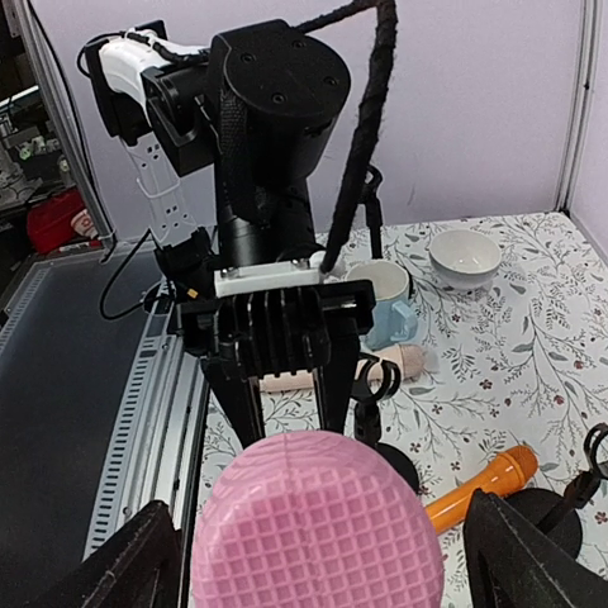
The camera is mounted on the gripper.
> If you extend the line from the pink microphone at column 309, row 522 through the orange microphone at column 512, row 468 beyond the orange microphone at column 512, row 468, does it keep heading left or right horizontally?
right
> Which way would a fan aimed from the pink microphone at column 309, row 522 at the orange microphone at column 512, row 468 push the air, right or left as seen by the camera?
right
> If you set aside whichever of the orange microphone at column 512, row 468 and the pink microphone at column 309, row 522 is farther from the camera, is the orange microphone at column 512, row 468 what remains?
no
